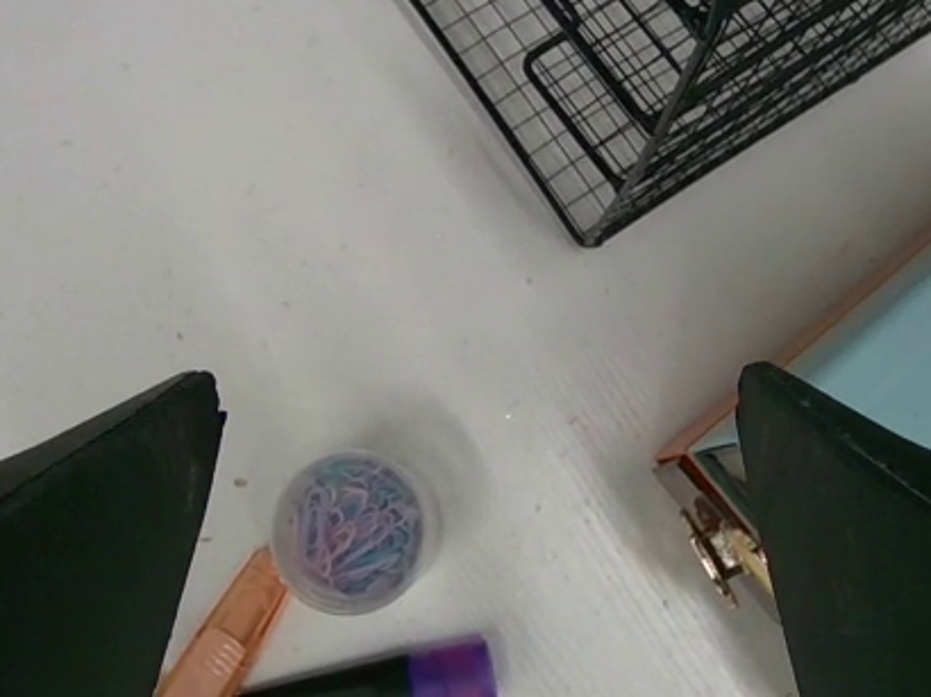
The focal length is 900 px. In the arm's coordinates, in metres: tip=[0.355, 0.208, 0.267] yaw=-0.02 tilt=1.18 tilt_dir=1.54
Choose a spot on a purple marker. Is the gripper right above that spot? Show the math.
Purple marker: at (441, 684)
Spot straight below the gripper: (484, 488)
Gap right in the image ≈ -0.017 m
Gap up in the image ≈ -0.075 m
Image right, in the arm's axes = (cos(yaw), sin(yaw)) = (cos(-0.02), sin(-0.02)) = (1.000, -0.020)
Image up, in the arm's axes = (-sin(yaw), cos(yaw)) = (0.020, 1.000)
Move = gap right × image right + gap up × image up = -0.017 × (1.000, -0.020) + (-0.075) × (0.020, 1.000) = (-0.019, -0.075) m
Goal = tip + move = (0.355, 0.208) + (-0.019, -0.075) = (0.336, 0.133) m
Length of the move = √((-0.019)² + (-0.075)²) = 0.077 m
Lined up (within 0.02 m)? 0.077 ≥ 0.02, so no
